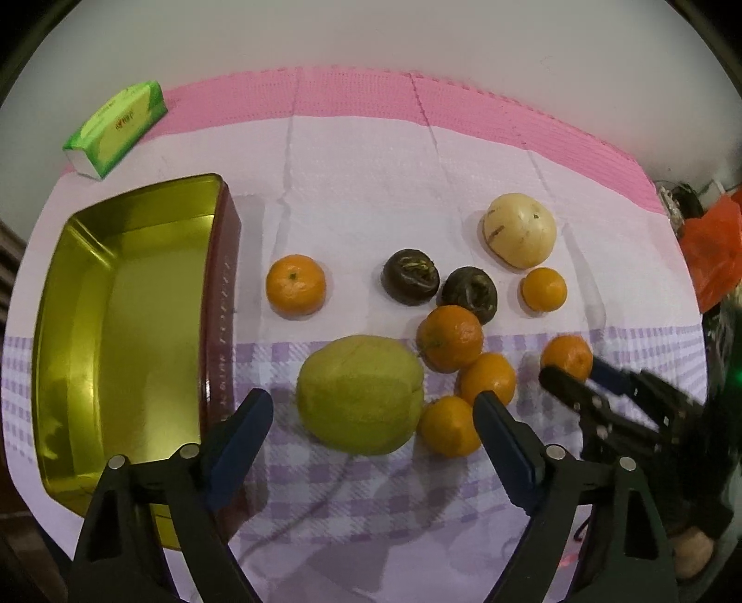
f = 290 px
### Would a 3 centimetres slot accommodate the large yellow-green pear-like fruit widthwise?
No.

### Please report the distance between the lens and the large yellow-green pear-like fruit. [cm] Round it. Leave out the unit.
12

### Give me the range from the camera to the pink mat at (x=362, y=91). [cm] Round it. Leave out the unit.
29

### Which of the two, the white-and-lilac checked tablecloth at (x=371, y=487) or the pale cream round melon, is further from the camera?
pale cream round melon

